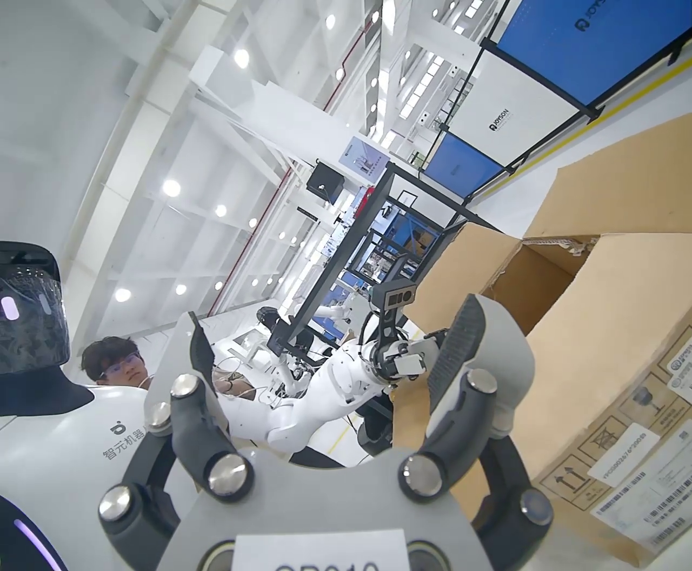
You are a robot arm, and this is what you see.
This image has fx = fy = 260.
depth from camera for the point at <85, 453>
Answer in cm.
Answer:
34.3 cm
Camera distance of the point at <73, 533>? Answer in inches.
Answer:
10.9 in
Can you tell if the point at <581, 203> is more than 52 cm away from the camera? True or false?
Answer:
False
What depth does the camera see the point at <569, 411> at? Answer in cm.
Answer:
18.5 cm
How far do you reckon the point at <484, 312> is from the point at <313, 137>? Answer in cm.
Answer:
424.5 cm
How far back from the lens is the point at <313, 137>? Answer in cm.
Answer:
366.9 cm
